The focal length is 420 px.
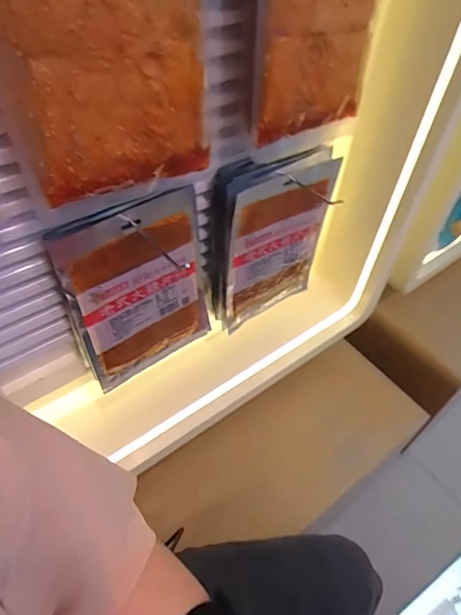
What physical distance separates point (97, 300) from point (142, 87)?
0.789 ft

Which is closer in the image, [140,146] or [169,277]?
[140,146]

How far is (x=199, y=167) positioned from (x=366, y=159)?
37.2 centimetres

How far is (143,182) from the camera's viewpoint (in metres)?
0.379

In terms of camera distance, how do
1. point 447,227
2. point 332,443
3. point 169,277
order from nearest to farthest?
point 169,277
point 332,443
point 447,227

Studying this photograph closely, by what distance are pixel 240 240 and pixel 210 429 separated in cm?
31.2

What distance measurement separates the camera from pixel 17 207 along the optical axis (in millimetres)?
396

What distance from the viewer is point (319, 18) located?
38.1 cm

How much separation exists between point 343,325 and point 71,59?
0.607 meters

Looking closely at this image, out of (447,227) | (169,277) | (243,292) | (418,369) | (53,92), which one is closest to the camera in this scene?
(53,92)

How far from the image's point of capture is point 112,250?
0.456 meters

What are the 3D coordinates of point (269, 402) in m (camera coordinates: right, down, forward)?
(0.066, 0.158, 0.699)

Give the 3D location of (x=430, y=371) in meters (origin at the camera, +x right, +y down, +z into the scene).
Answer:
(0.410, 0.131, 0.860)

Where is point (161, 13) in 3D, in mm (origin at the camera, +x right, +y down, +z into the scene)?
(-49, -210, 299)

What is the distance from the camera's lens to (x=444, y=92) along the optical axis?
1.667 feet

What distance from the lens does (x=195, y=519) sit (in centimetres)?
62.5

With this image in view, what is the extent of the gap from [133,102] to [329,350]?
563mm

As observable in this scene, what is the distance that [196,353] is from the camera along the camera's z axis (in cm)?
72.3

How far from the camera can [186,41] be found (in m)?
0.320

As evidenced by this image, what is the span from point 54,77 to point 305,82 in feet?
0.790

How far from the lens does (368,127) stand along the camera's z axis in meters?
0.636

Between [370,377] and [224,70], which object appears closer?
[224,70]
